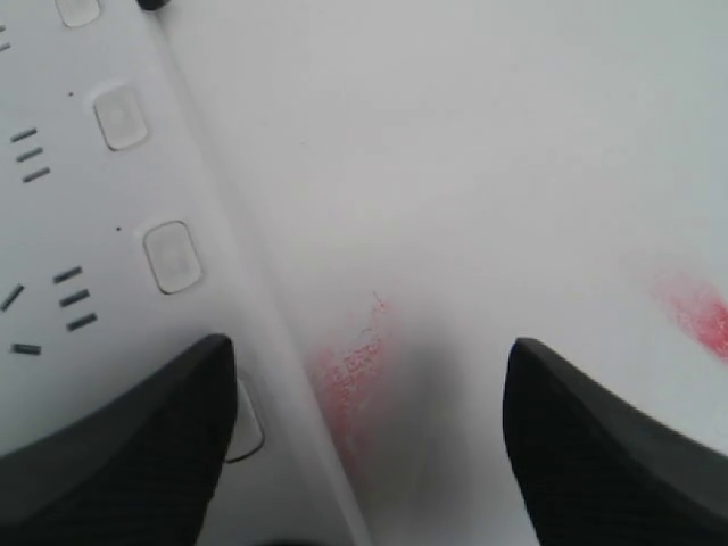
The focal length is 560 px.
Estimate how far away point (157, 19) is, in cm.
18.8
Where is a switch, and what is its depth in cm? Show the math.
Position in the image: (175, 266)
Edges: (161, 225), (184, 289)
Size in pixels = sqrt((184 - 161)**2 + (289 - 225)**2) = 68 px
True size ~ 1.8 cm
Distance = focal length * true size / size in pixels = 560 * 1.8 / 68 = 14.8 cm
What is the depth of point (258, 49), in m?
0.183
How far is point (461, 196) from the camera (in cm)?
16.6
